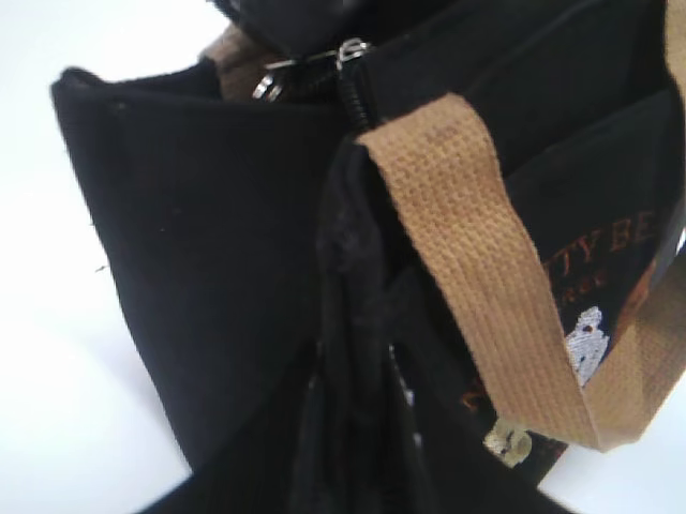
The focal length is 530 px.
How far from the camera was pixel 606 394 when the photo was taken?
0.588ft

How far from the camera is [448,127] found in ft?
0.310
